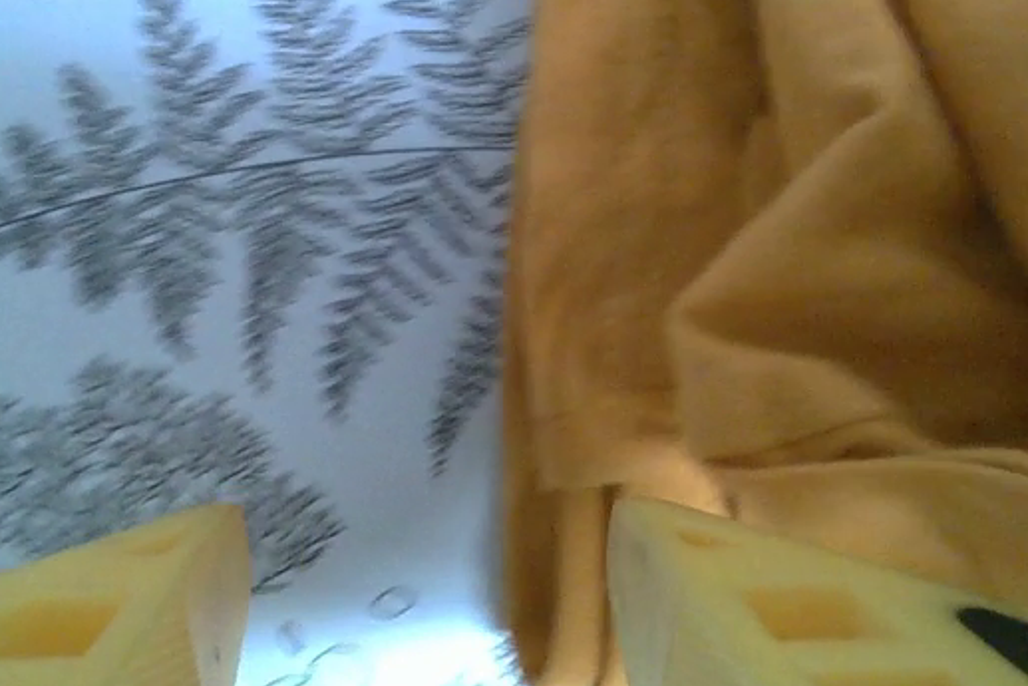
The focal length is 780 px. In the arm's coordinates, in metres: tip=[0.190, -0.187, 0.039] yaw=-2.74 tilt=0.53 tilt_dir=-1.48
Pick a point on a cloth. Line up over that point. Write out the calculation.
Cloth: at (766, 171)
Spot straight below the gripper: (396, 480)
Offset right in the image ≈ 0.052 m
Offset up in the image ≈ 0.046 m
Image right, in the arm's axes = (cos(yaw), sin(yaw)) = (cos(-2.74), sin(-2.74)) = (-0.920, -0.391)
Image up, in the arm's axes = (-sin(yaw), cos(yaw)) = (0.391, -0.920)
Move = offset right × image right + offset up × image up = 0.052 × (-0.920, -0.391) + 0.046 × (0.391, -0.920) = (-0.030, -0.063) m
New position = tip + move = (0.190, -0.187) + (-0.030, -0.063) = (0.160, -0.250) m
Length of the move = √((-0.030)² + (-0.063)²) = 0.070 m
Already lined up (within 0.02 m)? 0.070 ≥ 0.02, so no
